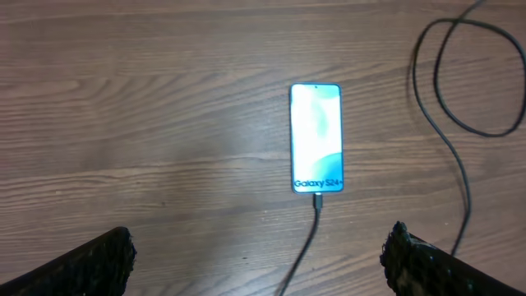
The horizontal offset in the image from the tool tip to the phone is 7.7 centimeters right.
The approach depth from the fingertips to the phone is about 28.7 centimeters.
